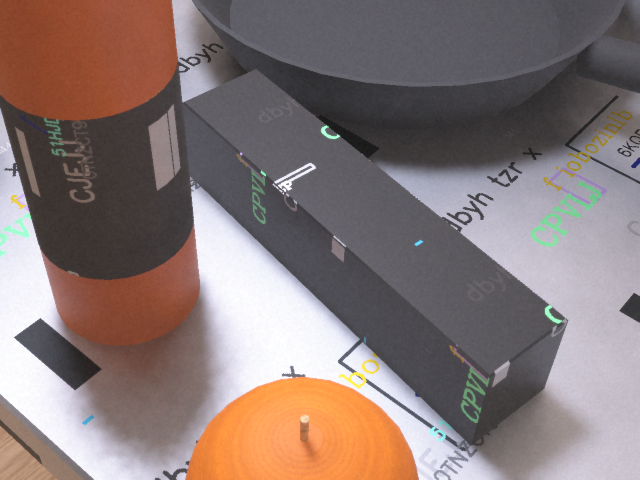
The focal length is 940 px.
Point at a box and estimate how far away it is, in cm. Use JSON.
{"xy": [374, 254], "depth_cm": 35.0}
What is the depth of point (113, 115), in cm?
29.2
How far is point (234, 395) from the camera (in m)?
0.36
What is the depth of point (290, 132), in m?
0.40
